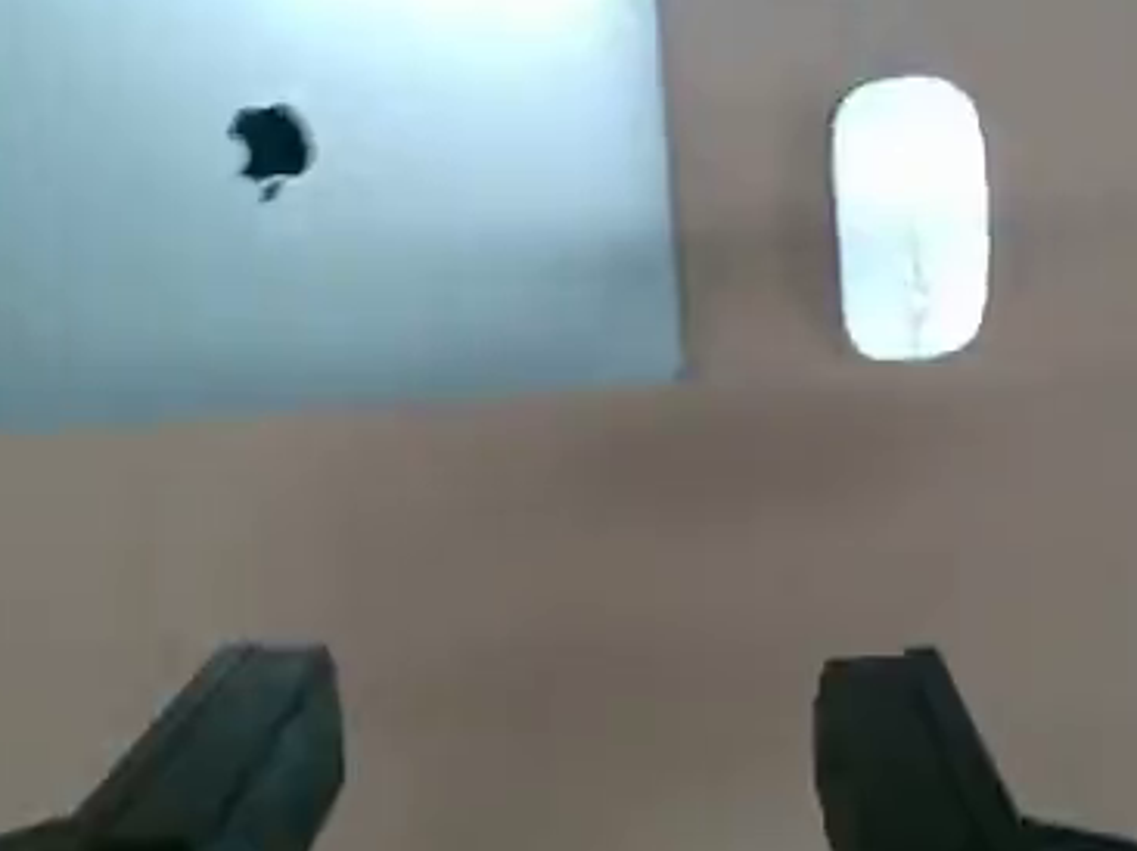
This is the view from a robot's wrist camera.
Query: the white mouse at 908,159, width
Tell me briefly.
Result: The white mouse at 908,159 measures 6.0 cm across.
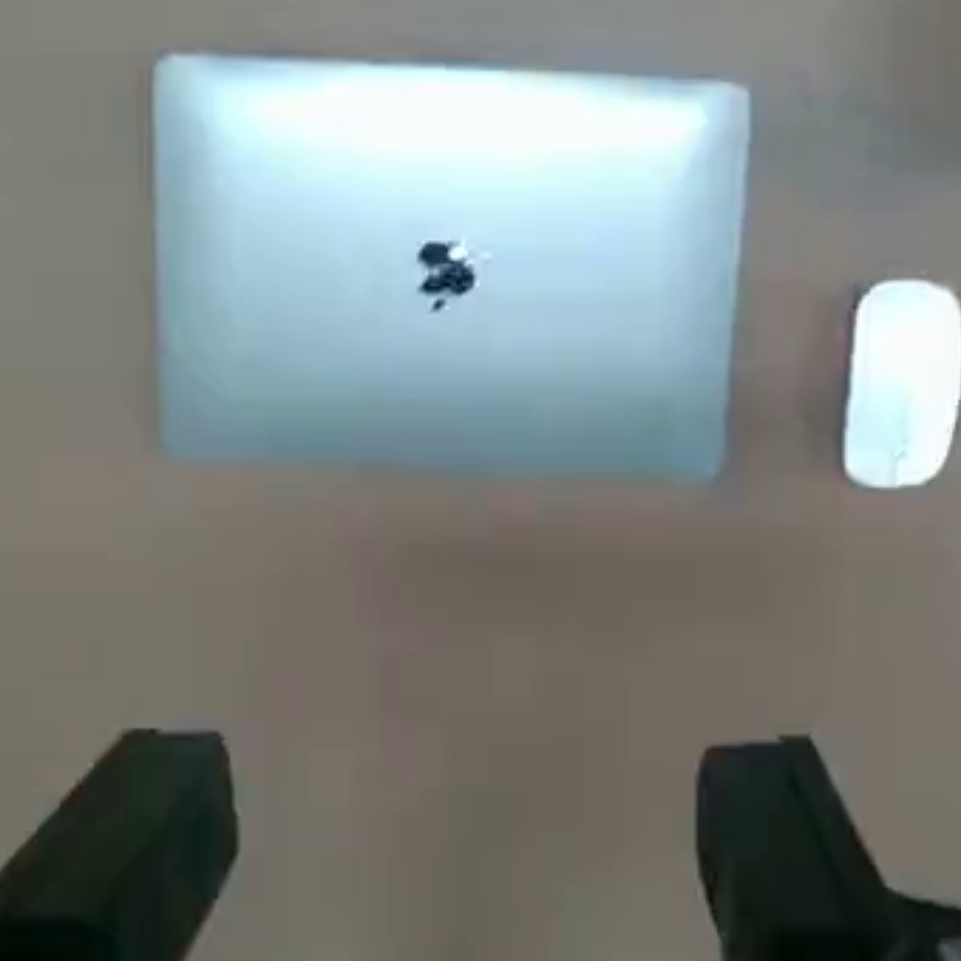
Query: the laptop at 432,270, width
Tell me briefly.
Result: The laptop at 432,270 measures 21.0 cm across.
